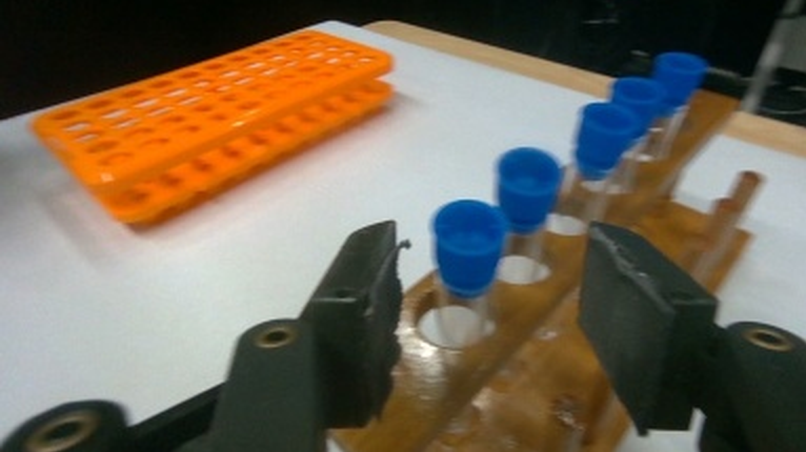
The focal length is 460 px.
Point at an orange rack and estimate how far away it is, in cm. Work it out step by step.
Pixel: (165, 137)
Edge pixels: (74, 174), (388, 70)
Size in pixels = sqrt((388 - 74)^2 + (174 - 70)^2) = 331 px
True size ≈ 23.1 cm
Distance = focal length * true size / size in pixels = 460 * 23.1 / 331 = 32.1 cm
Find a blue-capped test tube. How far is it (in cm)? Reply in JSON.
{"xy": [470, 228], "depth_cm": 8.6}
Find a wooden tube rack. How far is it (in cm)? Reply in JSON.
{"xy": [504, 417], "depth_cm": 18.0}
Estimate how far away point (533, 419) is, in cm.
17.9
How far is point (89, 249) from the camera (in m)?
0.284
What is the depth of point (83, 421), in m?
0.054
